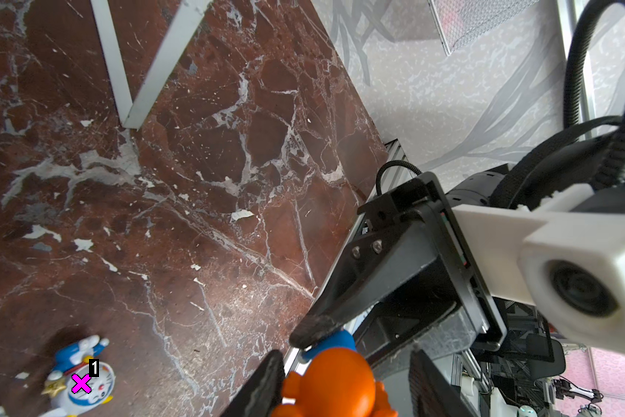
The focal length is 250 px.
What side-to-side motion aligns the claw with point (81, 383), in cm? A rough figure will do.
17 cm to the left.

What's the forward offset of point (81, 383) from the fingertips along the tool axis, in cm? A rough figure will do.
About 4 cm.

